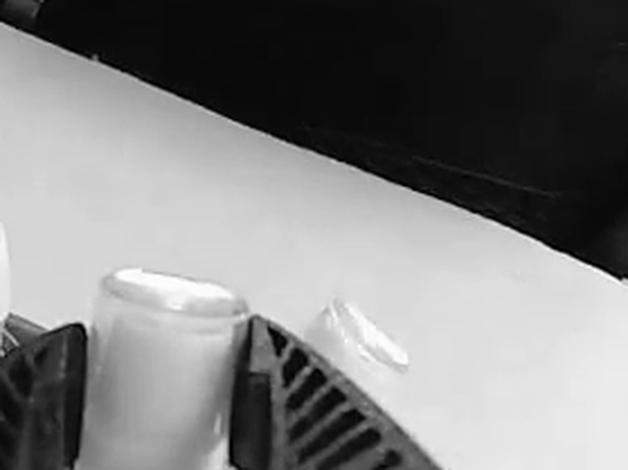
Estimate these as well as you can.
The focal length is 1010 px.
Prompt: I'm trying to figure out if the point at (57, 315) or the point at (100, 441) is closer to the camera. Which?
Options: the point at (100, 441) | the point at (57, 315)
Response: the point at (100, 441)

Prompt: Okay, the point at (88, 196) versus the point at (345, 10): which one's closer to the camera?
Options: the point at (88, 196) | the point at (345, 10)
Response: the point at (88, 196)

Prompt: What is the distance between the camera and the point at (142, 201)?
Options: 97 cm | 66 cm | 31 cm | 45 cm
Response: 45 cm

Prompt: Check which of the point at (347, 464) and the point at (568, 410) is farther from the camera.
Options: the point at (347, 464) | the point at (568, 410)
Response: the point at (568, 410)

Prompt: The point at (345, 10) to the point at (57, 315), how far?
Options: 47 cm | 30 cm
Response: 30 cm

